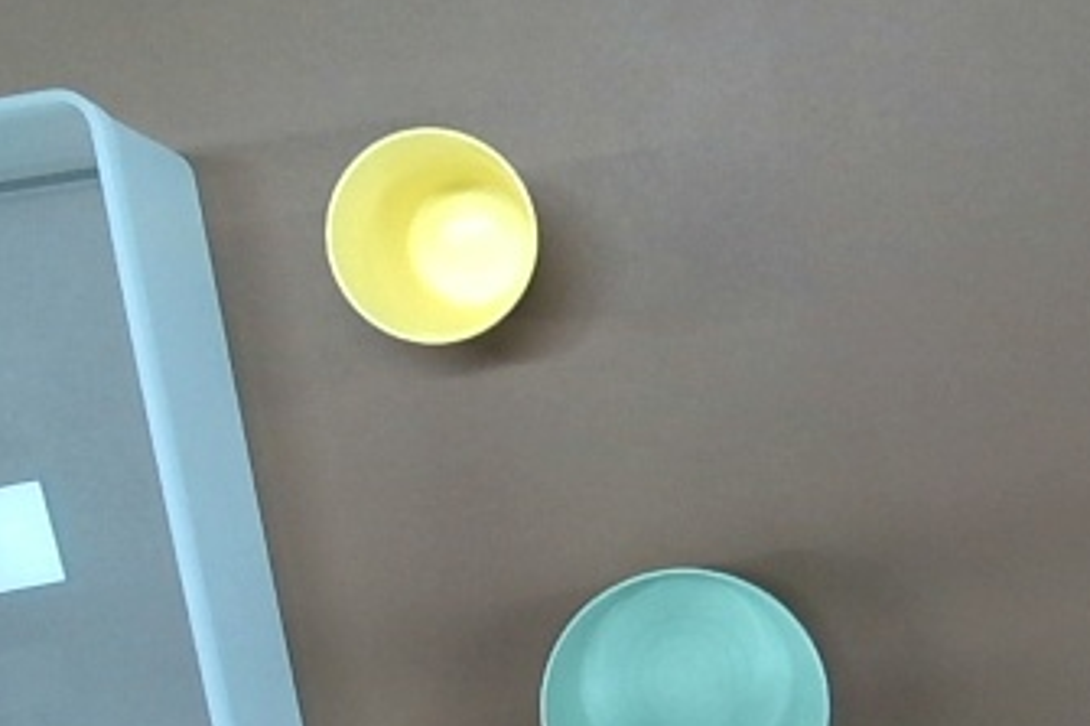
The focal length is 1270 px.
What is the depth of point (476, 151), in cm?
46.0
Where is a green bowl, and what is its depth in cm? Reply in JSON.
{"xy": [681, 691], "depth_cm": 56.7}
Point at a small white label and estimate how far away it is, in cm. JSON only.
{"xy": [8, 516], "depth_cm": 55.5}
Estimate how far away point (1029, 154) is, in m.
0.526
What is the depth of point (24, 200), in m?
0.533
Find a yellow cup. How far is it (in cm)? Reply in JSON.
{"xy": [427, 223], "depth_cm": 52.8}
